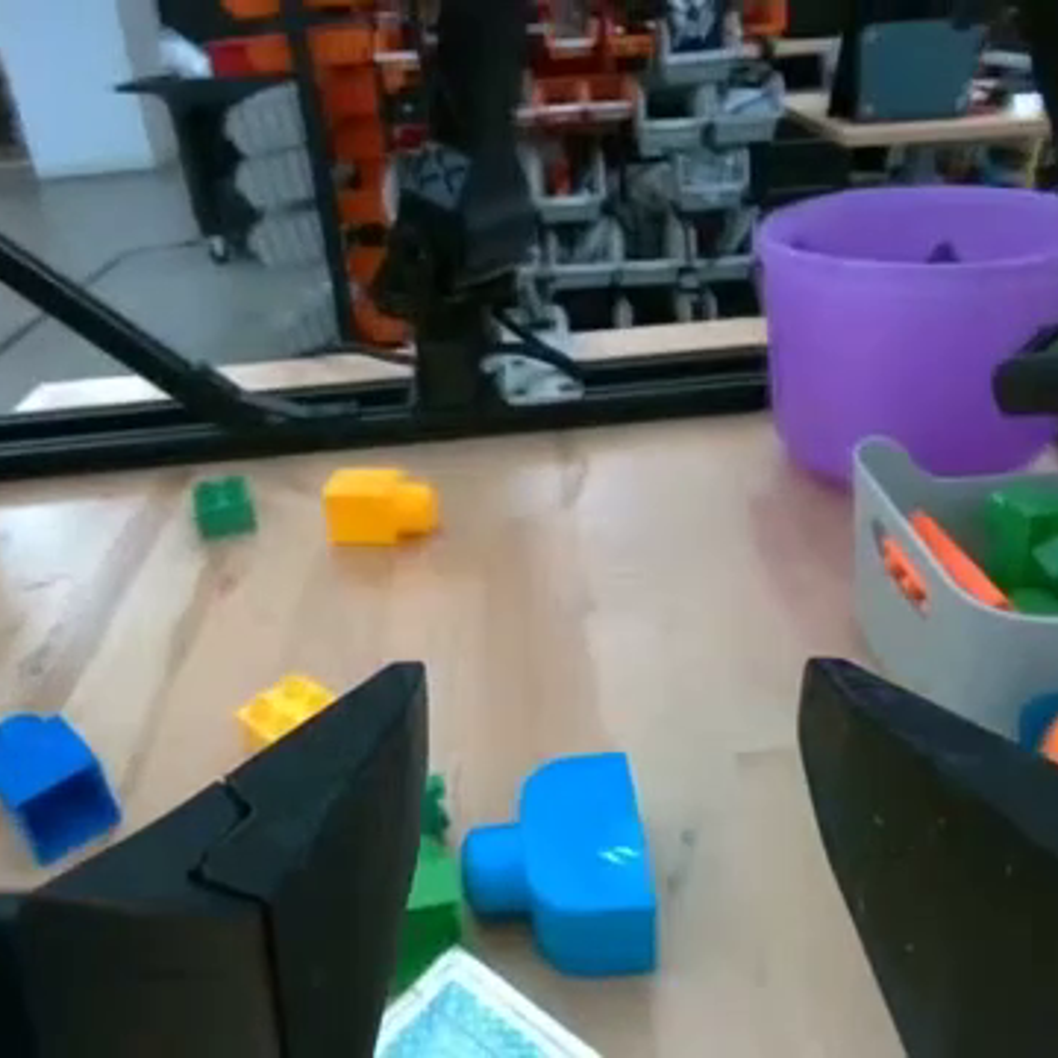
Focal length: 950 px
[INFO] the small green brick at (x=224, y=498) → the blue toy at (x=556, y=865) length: 331 millimetres
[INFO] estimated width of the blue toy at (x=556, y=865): 56 millimetres
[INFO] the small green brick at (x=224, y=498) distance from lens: 539 millimetres
